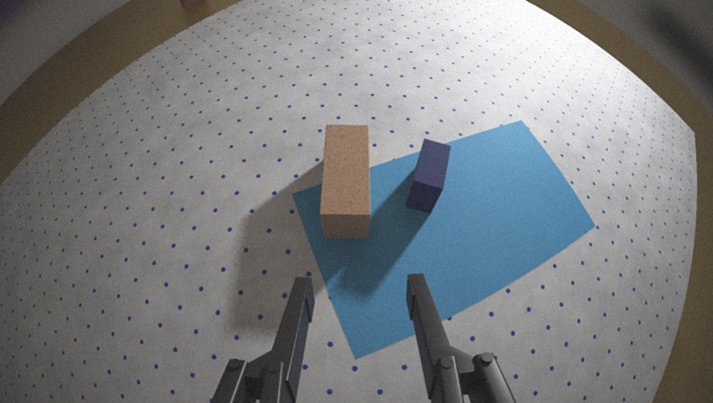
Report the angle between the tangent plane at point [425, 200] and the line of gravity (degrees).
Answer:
0 deg.
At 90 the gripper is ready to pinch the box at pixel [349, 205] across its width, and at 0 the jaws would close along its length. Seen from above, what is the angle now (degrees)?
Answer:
88 deg.
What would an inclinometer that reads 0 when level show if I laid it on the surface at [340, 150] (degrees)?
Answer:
0 deg.
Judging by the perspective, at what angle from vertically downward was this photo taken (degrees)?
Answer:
28 deg.
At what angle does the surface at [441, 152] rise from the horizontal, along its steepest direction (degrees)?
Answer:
0 deg.
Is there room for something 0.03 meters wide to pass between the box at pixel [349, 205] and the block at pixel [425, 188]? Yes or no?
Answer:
Yes.
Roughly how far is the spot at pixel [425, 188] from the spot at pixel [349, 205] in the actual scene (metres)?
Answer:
0.09 meters.
